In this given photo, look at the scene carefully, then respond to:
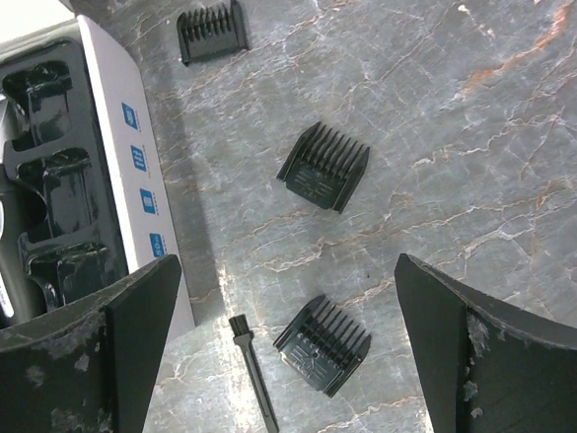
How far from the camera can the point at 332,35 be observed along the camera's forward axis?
26.9cm

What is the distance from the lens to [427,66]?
0.256 metres

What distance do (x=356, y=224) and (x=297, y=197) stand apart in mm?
44

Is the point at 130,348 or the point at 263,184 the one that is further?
the point at 263,184

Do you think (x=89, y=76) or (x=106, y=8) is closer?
(x=89, y=76)

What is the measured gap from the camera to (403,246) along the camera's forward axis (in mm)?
250

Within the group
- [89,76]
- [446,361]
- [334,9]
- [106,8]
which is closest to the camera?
[446,361]

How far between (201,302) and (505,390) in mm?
221

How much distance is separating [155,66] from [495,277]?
28.1 centimetres

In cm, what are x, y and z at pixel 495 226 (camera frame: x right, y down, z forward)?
(13.1, 0.6, 24.1)

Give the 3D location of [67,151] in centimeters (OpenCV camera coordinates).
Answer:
(-13.7, -4.0, 23.8)

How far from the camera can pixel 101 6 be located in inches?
11.88

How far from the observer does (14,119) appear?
261mm

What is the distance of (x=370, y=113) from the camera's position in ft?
0.853

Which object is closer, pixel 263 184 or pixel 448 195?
pixel 448 195

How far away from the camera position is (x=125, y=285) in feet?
0.365

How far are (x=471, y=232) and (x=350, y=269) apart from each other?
8.1 cm

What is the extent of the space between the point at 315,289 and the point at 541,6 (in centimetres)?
23.9

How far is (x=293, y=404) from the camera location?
0.253 m

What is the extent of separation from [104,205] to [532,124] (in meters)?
0.270

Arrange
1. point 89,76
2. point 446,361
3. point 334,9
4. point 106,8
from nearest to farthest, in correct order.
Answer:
point 446,361 → point 89,76 → point 334,9 → point 106,8

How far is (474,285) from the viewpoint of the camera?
24.1 cm

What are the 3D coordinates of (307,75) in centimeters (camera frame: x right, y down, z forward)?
(1.3, -9.9, 27.0)
